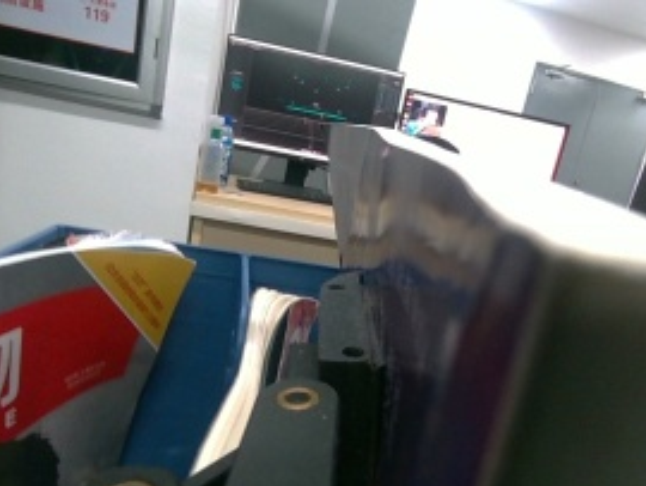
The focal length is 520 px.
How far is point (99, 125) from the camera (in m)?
1.28
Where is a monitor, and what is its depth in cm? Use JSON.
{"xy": [506, 140], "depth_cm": 185.5}
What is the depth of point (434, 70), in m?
4.35
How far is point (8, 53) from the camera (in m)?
1.21
